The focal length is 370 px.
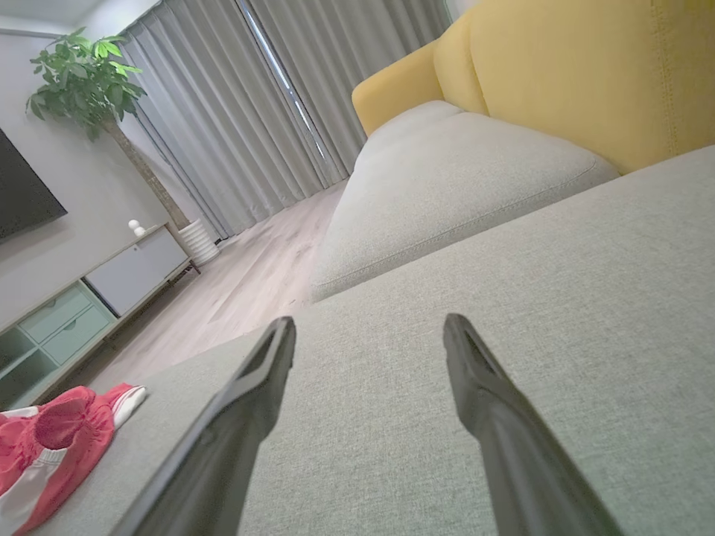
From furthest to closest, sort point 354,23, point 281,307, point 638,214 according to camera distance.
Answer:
1. point 354,23
2. point 281,307
3. point 638,214

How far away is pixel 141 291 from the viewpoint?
2507 millimetres

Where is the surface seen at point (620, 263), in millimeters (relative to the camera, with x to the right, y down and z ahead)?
(195, -4, 266)

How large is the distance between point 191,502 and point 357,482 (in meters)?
0.177

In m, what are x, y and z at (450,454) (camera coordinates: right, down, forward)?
(0.052, 0.104, 0.196)

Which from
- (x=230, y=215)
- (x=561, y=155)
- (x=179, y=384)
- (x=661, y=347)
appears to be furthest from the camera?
(x=230, y=215)

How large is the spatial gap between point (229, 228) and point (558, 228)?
4114 mm

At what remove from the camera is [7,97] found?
100.56 inches

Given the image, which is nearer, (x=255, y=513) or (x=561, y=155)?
(x=255, y=513)

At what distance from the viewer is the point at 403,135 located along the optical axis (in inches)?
62.45

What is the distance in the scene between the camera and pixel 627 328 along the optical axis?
213 mm

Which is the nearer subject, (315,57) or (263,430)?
(263,430)

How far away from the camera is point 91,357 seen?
7.980ft

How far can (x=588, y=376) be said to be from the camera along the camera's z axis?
0.198 metres

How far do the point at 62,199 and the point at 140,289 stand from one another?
91.1cm

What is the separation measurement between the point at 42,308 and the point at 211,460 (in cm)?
245.9

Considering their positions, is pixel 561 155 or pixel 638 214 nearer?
pixel 638 214

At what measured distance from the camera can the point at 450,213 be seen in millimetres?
609

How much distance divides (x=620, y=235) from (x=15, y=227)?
2961 mm

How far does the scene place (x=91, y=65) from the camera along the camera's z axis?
8.893ft

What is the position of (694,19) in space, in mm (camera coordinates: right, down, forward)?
(389, -289, 415)

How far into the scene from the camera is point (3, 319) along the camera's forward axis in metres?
2.024

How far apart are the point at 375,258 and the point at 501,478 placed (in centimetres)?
56.6
